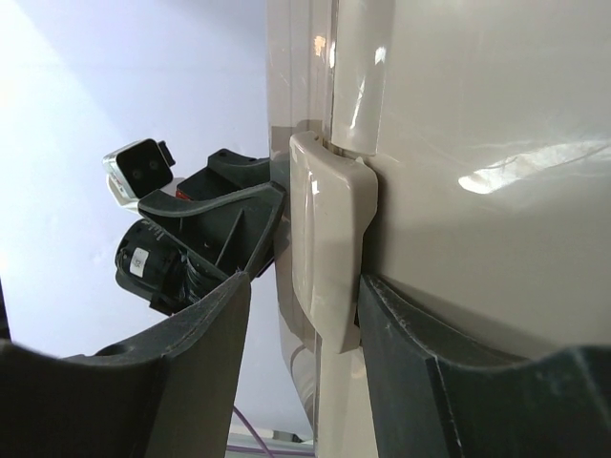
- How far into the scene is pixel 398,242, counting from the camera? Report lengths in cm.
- approx. 12.5 cm
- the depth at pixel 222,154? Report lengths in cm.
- approx. 33.2 cm
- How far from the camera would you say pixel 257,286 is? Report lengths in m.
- approx. 0.701 m
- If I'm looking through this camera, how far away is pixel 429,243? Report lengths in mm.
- approx. 112 mm
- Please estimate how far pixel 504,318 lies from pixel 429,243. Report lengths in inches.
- approx. 1.1 in
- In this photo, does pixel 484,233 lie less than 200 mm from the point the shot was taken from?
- yes
